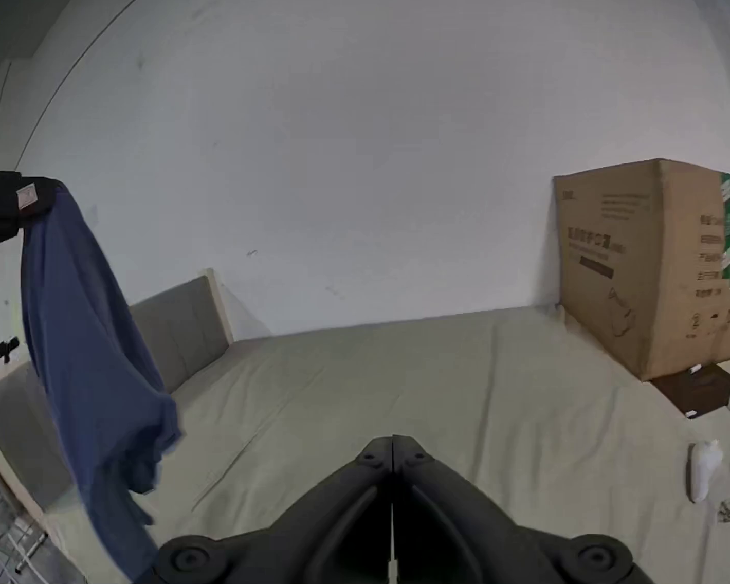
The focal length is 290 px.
Prompt: closest to cam between the spot at (267, 453) and the spot at (219, 192)?
Response: the spot at (267, 453)

Prompt: nearer the camera? the spot at (265, 438) or the spot at (221, 365)
Response: the spot at (265, 438)

Prompt: What is the depth value of the spot at (363, 78)? A rough figure will do. Don't use digits.
Response: ninety-four centimetres

Prompt: Please report the distance between the lens and the spot at (279, 480). A rough figure will do. Don't use digits.
Response: forty-five centimetres

Prompt: Guess how far the spot at (265, 182) is from the lens. A rough figure will do. Don't use digits.
Response: one hundred thirteen centimetres

